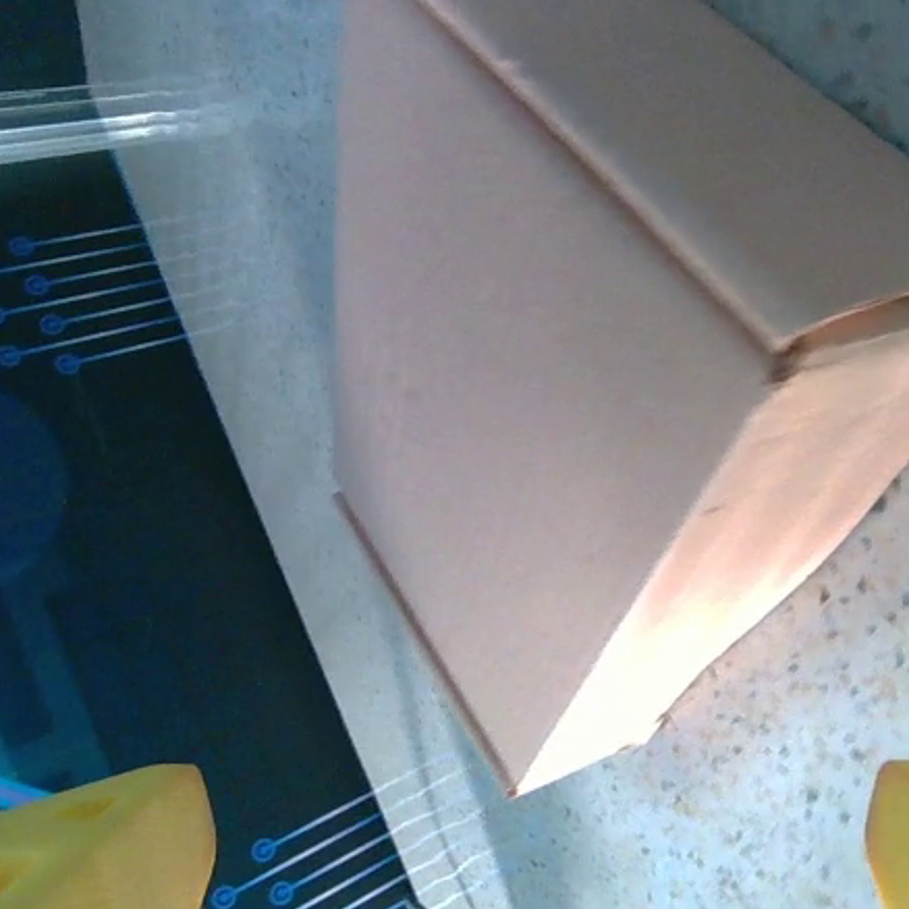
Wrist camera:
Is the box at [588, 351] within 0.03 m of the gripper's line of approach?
no
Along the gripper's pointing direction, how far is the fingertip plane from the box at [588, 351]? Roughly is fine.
approximately 3 cm
